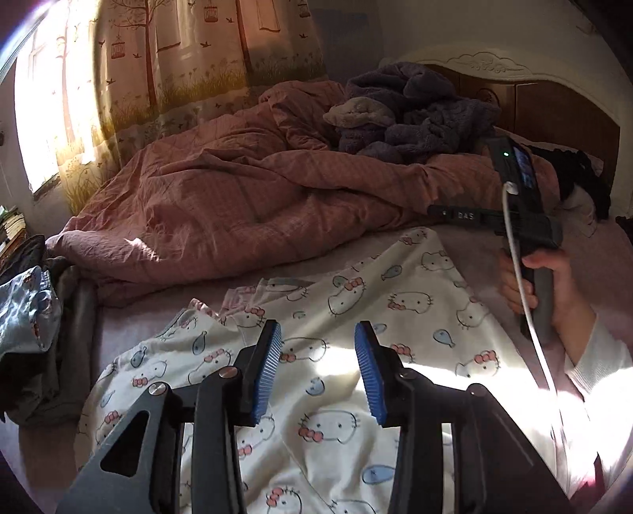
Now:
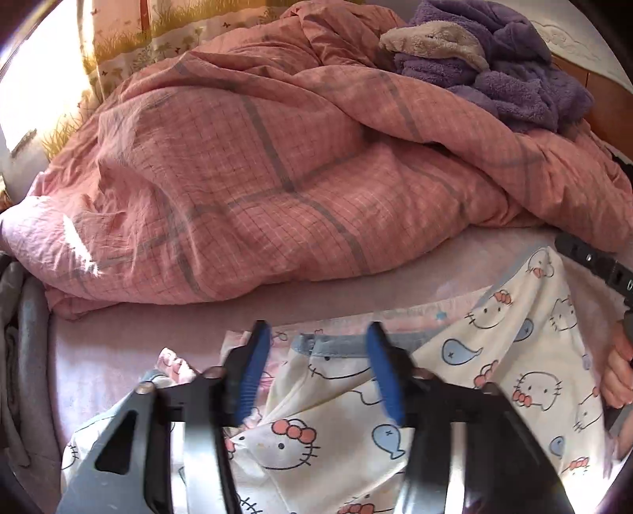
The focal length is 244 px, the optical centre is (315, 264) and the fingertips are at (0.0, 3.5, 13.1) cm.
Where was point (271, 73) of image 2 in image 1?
[248, 160]
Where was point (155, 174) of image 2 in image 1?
[195, 212]
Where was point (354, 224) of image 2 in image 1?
[288, 232]
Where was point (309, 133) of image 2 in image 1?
[269, 192]
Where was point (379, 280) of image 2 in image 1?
[311, 261]
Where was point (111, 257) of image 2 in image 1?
[168, 252]
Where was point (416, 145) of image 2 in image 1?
[331, 190]
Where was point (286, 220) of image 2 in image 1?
[256, 232]
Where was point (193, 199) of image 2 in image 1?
[214, 224]
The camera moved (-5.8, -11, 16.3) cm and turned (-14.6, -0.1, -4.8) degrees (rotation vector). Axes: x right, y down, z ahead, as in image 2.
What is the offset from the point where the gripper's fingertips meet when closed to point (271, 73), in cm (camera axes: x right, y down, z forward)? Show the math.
In image 1: (248, 160)
Lens distortion: too large to triangulate
Estimated depth ≈ 17.5 cm
Right of the camera ≈ -4.1 cm
Down from the camera ≈ -18.0 cm
Offset = (right, down, depth) - fingertips = (-4.1, -18.0, 17.5) - (0.0, 3.5, 13.1) = (-4.1, -21.5, 4.4) cm
Between the fingers? no
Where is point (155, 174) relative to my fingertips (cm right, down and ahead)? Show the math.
In image 1: (195, 212)
Lens distortion: too large to triangulate
Estimated depth ≈ 13.8 cm
Right of the camera ≈ -11.4 cm
Down from the camera ≈ -6.4 cm
Offset = (right, down, depth) - fingertips = (-11.4, -6.4, 13.8) - (0.0, 3.5, 13.1) = (-11.4, -9.9, 0.7) cm
Between the fingers? no
